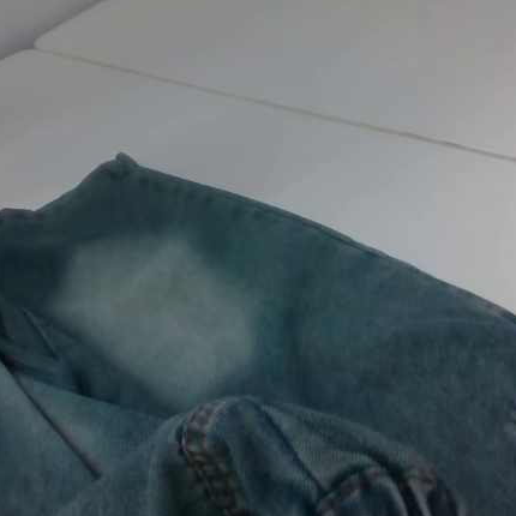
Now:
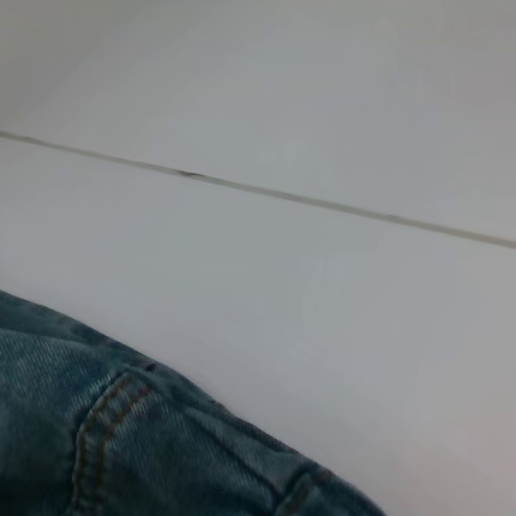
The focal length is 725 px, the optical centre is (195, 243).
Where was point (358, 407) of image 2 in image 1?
out of view
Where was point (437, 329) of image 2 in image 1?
out of view
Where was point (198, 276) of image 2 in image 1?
out of view
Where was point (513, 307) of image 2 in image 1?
out of view
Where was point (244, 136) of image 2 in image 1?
out of view
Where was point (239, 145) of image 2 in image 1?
out of view
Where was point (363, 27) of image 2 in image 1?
out of view
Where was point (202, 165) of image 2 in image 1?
out of view
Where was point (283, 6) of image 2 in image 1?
out of view
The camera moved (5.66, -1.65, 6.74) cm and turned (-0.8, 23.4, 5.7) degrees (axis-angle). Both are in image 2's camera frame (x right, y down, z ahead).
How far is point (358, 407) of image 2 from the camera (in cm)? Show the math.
In image 1: out of view, so can't triangulate
Depth ≈ 27.9 cm
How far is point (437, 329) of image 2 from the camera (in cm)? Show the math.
In image 1: out of view, so can't triangulate
Depth ≈ 30.3 cm
